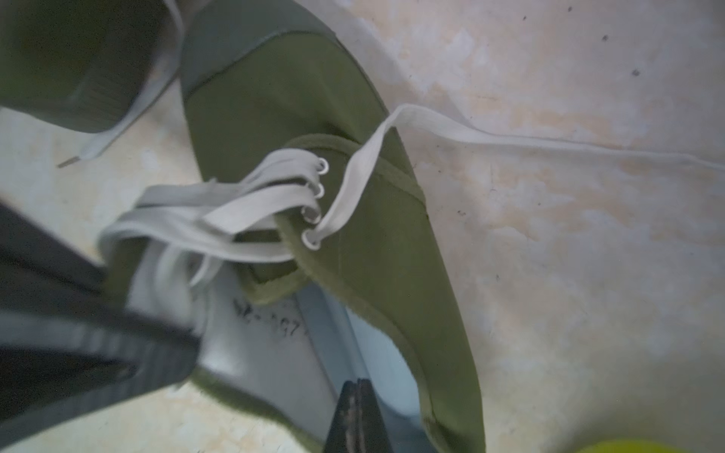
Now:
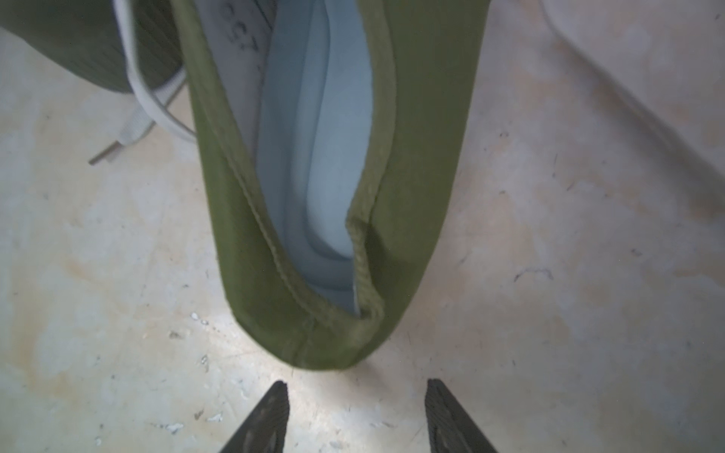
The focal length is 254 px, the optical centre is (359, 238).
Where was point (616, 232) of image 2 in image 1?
[450, 195]
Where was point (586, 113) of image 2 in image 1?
[427, 105]
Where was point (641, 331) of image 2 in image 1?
[468, 267]
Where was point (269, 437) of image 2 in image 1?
on the gripper
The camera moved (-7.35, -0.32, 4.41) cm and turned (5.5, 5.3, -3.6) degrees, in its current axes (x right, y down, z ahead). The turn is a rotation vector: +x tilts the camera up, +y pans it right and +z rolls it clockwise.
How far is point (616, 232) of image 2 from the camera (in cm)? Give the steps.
Match in image 1: (450, 195)
Lens distortion: small
With the camera's turn undone = (450, 195) rotated by (-5.5, -5.3, 3.6) degrees = (425, 225)
Disparity in x = 425 - 616 = -191 px
Pixels from centre = 425 - 359 = 66 px
Depth = (focal length * move right - pixels from centre * move ahead) / disparity = (254 * (-7.35) - 66 * 4.41) / (-191) = (-1866.9 - 291.06) / (-191) = -2157.96 / (-191) = 11.3 cm
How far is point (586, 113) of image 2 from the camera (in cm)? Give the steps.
Match in image 1: (427, 105)
Lens distortion: small, but non-square pixels can throw off triangulation
Depth ≈ 11.6 cm
